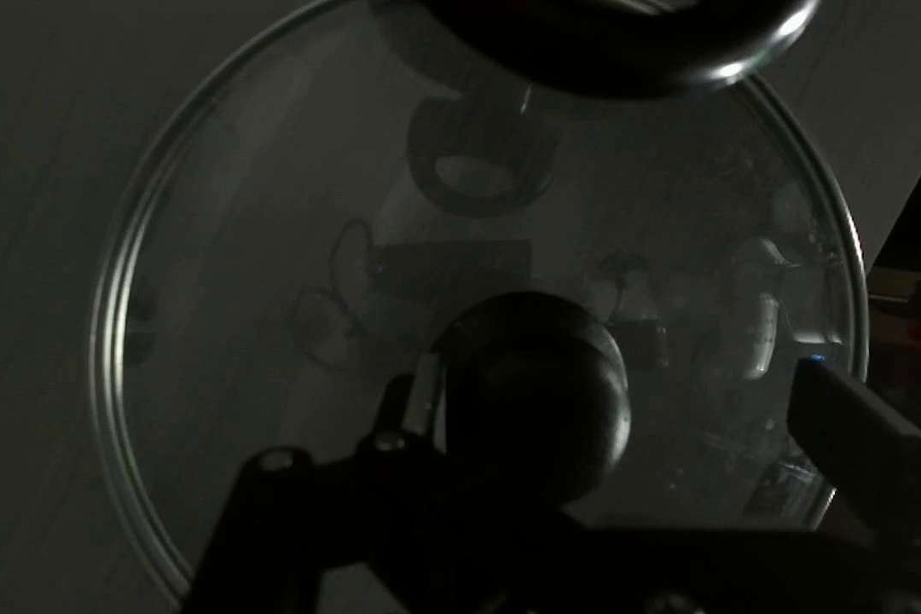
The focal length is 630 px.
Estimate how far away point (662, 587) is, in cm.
7.5
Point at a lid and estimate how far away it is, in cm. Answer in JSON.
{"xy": [375, 184], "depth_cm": 20.5}
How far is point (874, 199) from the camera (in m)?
0.225
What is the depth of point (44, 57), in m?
0.183
